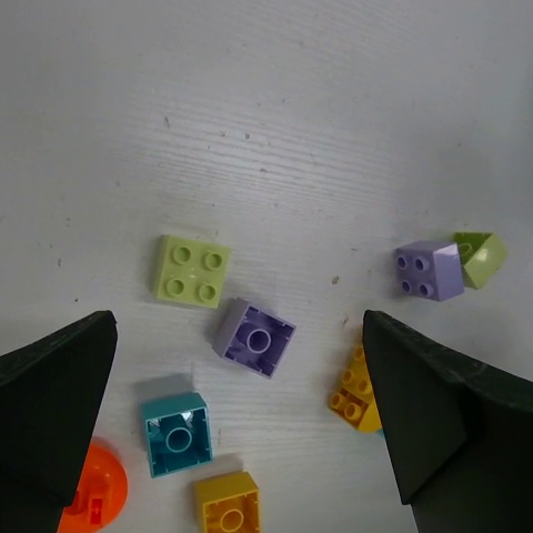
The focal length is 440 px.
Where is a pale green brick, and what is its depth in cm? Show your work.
Location: (192, 270)
Edge pixels: (156, 265), (225, 279)
Apparent size = √((225 - 156)² + (279 - 265)²) = 70 px
True size ≈ 3.4 cm
Distance = focal length × true size / apparent size = 440 × 3.4 / 70 = 21.4 cm
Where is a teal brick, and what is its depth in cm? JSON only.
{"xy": [176, 433], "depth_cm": 22.3}
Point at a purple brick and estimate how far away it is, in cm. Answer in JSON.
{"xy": [253, 338], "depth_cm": 23.6}
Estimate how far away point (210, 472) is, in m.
0.248
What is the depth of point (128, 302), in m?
0.223
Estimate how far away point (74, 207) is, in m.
0.209
